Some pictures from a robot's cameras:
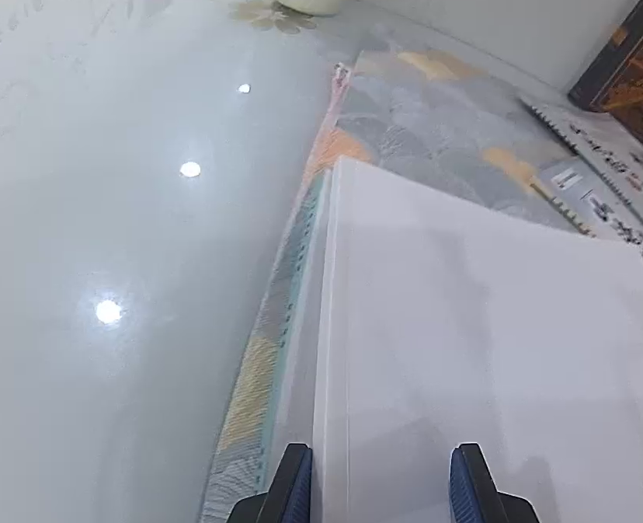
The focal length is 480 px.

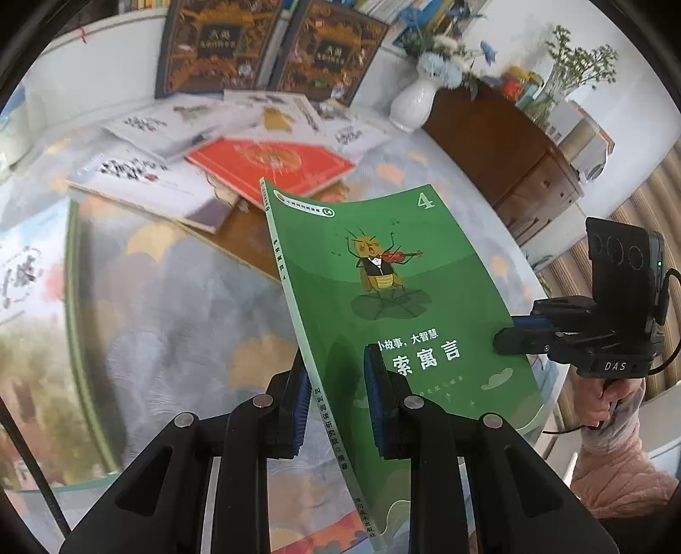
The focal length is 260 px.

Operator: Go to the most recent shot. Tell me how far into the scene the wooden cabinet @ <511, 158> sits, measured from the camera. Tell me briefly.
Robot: About 46.1 cm.
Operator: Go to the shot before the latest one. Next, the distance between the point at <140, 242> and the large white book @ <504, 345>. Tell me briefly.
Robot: 14.3 cm or so.
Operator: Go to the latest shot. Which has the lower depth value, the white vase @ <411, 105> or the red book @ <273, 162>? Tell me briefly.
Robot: Going with the red book.
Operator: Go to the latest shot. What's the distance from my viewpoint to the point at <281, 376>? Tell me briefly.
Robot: About 9.8 cm.
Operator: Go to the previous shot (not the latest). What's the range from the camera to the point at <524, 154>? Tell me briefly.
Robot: 31.4 cm or so.
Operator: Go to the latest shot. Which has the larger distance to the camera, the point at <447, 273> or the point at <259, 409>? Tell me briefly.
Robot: That would be the point at <447, 273>.
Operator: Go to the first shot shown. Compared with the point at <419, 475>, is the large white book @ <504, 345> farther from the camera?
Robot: Yes.
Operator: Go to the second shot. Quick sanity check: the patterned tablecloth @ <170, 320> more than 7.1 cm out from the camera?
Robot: Yes.
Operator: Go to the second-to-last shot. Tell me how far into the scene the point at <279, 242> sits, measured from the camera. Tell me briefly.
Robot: Roughly 19.8 cm from the viewpoint.
